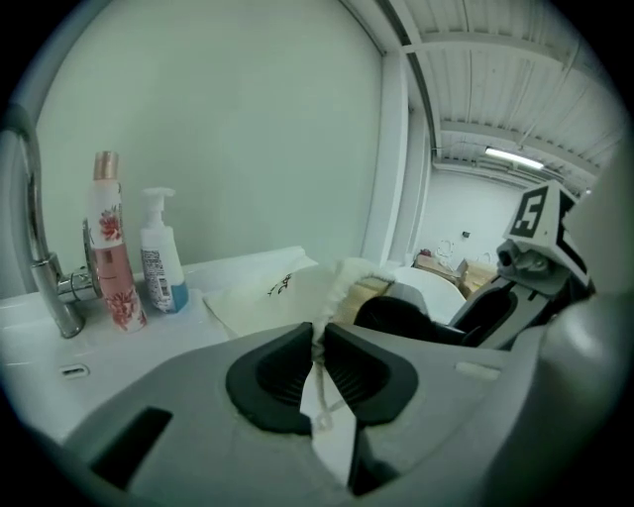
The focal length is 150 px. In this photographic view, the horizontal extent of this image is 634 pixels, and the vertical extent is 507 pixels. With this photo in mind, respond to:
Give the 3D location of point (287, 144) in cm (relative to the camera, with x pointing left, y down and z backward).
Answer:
(10.4, -37.7, -45.4)

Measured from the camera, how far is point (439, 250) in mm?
2924

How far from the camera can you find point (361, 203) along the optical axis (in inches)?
37.73

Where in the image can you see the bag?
(272, 296)

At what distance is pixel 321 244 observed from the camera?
2.459ft

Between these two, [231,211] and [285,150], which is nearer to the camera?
[231,211]

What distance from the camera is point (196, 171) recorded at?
288mm

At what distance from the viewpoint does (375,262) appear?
1.12 metres

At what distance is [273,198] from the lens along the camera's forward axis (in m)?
0.48

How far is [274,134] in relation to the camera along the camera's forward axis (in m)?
0.41

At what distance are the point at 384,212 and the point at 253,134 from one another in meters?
0.96

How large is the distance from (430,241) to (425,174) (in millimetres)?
1689

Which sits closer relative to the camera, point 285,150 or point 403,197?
point 285,150

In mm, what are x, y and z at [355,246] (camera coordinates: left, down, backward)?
(-270, -36, -1045)

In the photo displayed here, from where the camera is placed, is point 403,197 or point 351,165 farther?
point 403,197

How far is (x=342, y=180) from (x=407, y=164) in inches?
63.90

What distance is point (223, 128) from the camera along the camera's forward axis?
0.29 meters

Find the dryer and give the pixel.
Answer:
(406, 318)

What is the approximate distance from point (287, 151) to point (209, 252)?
0.42 meters
